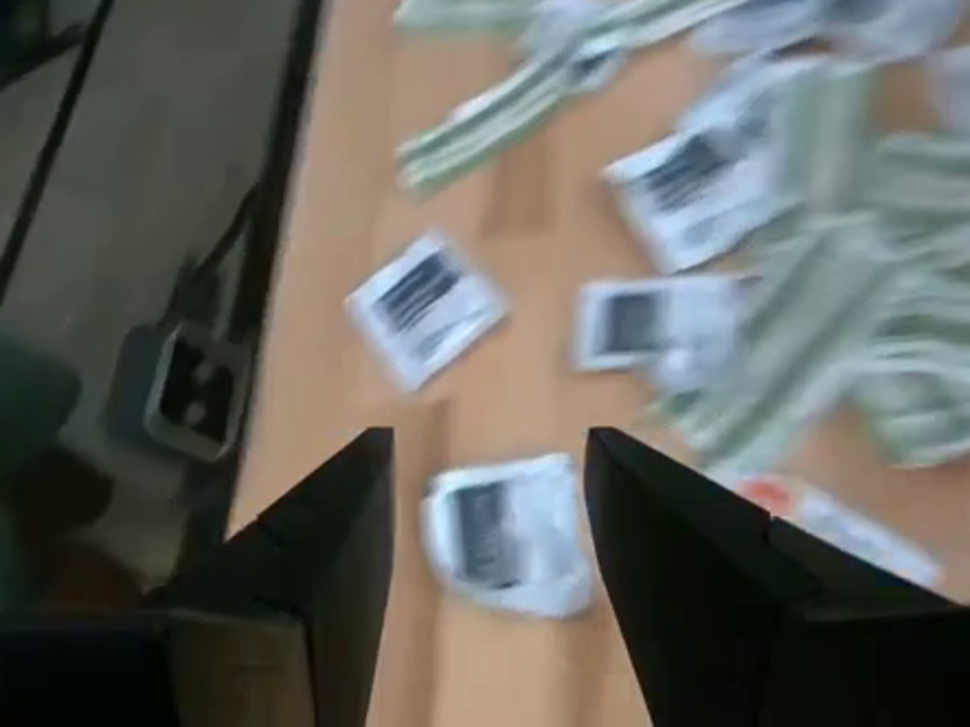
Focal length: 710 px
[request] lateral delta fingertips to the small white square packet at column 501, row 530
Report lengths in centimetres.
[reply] 1.3 centimetres right
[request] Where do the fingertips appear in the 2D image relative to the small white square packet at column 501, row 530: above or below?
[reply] Above
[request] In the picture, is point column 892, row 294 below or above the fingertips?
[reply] Above
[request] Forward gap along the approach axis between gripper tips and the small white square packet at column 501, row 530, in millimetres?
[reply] Approx. 108 millimetres
